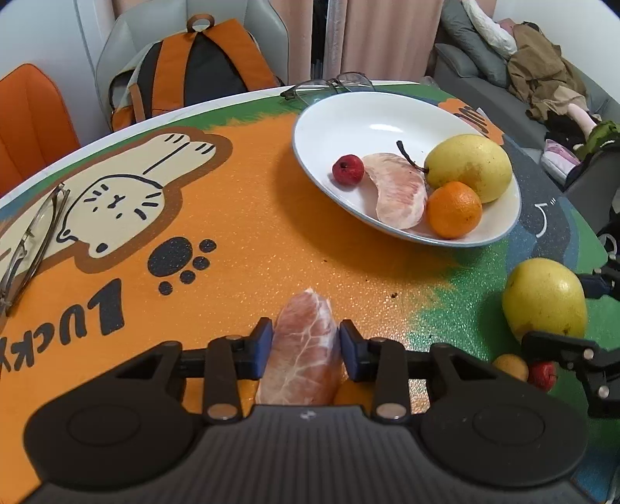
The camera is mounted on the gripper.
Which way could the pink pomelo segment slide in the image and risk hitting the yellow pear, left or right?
right

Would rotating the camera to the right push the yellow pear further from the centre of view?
no

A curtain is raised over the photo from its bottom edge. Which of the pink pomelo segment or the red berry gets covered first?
the pink pomelo segment

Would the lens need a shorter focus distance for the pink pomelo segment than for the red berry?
yes

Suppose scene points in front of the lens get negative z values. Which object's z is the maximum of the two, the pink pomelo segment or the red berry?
the pink pomelo segment

